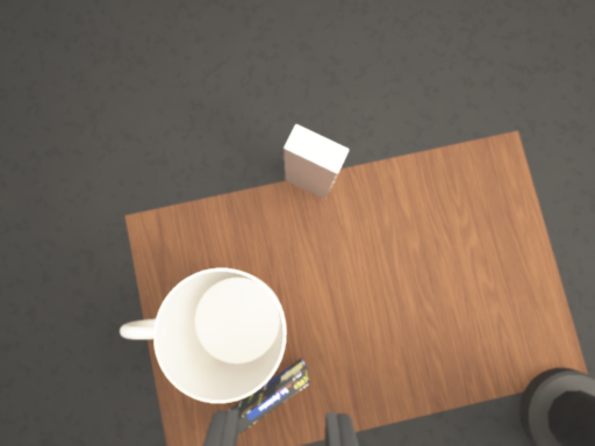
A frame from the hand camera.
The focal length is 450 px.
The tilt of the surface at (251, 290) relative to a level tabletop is 0°.
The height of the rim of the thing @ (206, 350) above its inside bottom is 112 mm.
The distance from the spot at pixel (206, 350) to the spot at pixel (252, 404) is 80 mm.
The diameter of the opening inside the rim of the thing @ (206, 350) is 97 mm.
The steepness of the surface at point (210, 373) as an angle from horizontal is 86°.
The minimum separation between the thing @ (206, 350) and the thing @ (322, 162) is 101 mm.
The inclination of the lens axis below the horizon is 83°.
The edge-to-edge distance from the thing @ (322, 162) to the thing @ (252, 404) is 163 mm.
